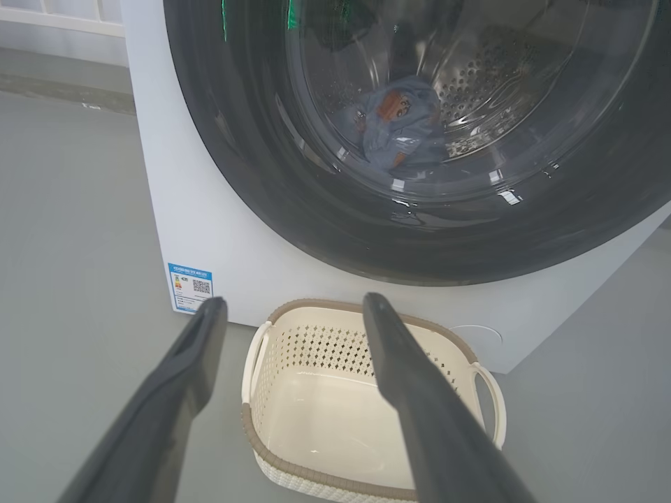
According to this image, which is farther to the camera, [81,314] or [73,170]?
[73,170]

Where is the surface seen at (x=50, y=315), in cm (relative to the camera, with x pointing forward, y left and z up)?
(48.0, 43.6, -9.9)

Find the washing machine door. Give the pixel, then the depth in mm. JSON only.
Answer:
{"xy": [249, 181], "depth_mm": 327}

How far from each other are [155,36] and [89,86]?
799 mm

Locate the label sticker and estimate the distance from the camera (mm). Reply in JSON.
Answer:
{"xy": [190, 286], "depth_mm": 477}

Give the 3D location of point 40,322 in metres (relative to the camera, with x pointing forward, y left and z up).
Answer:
(0.469, 0.442, -0.108)

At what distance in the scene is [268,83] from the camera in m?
0.294

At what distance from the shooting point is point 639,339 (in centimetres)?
71.6

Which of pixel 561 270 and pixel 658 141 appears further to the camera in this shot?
pixel 561 270

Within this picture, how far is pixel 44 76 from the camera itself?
827mm

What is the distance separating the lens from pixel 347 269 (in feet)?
1.288

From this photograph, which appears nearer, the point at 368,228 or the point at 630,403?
the point at 368,228

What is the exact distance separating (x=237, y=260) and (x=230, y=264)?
0.045ft

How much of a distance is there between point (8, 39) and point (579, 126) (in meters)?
1.402

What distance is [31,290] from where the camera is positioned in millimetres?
498

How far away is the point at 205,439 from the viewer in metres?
0.421

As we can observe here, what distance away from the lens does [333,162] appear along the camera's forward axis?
0.356 metres

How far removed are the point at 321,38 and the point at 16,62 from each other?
1091 mm

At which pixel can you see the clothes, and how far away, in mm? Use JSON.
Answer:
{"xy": [400, 128], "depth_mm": 396}

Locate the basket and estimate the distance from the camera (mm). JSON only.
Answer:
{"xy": [319, 350], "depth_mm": 502}

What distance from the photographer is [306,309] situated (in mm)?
453
